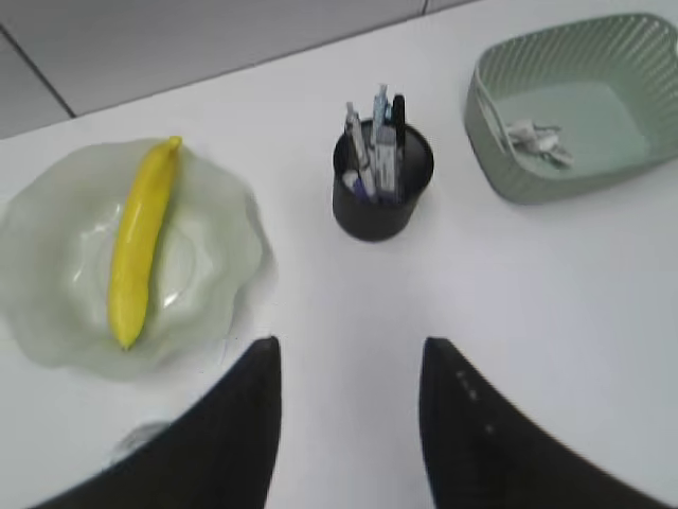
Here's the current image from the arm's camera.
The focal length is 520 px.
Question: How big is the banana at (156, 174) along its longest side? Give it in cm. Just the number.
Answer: 17.0

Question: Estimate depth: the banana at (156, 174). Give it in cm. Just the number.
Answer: 44.3

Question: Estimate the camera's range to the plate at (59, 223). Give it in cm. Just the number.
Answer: 46.4

